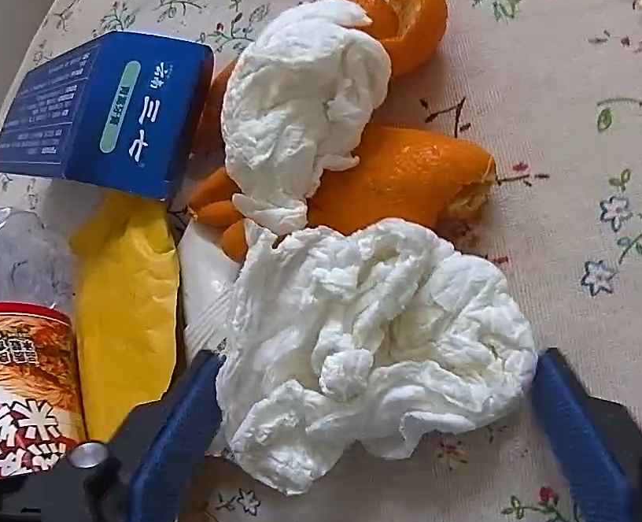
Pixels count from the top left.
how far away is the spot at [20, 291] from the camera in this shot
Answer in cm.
18.3 cm
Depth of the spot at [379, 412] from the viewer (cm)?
10.5 cm
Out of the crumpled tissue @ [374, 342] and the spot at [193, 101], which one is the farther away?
the spot at [193, 101]
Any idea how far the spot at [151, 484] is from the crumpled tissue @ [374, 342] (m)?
0.055 m
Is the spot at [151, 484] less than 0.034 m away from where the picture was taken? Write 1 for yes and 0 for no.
0
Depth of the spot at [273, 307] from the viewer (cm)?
10.9 cm
